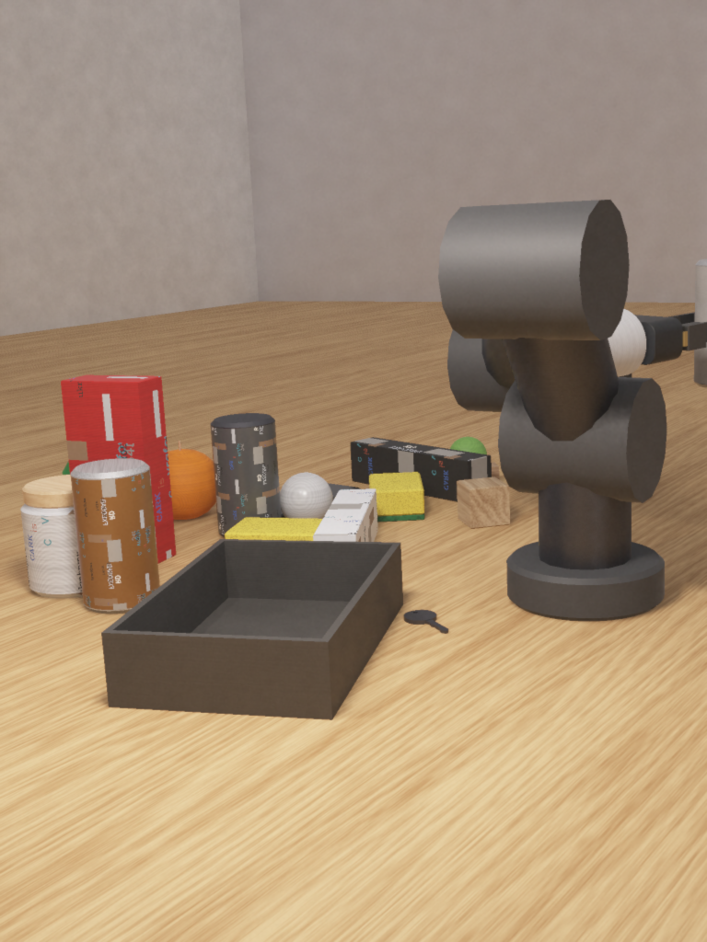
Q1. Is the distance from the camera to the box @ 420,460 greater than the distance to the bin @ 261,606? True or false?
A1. True

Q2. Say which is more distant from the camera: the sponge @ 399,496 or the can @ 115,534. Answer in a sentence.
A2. Of the pair the sponge @ 399,496 and the can @ 115,534, the one farther out is the sponge.

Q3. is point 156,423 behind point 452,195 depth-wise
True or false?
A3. False

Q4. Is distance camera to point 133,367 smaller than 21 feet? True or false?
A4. True

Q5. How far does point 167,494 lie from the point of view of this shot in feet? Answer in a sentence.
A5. Point 167,494 appears at a camera distance of 3.8 feet.

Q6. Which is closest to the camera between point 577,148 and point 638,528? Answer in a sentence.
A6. Depth-wise, of point 577,148 and point 638,528, the nearer is point 638,528.

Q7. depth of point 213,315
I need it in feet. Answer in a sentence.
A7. Point 213,315 is at a depth of 13.3 feet.

